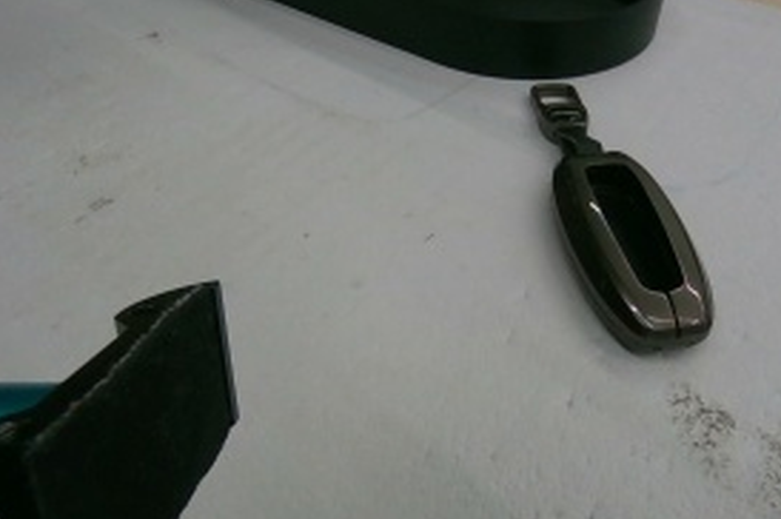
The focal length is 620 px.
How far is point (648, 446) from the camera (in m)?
0.16
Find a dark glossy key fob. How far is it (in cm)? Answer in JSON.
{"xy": [628, 243], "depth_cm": 19.6}
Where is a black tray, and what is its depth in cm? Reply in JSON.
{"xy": [577, 1], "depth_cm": 36.3}
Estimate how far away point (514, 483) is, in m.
0.16
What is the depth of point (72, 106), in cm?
28.1
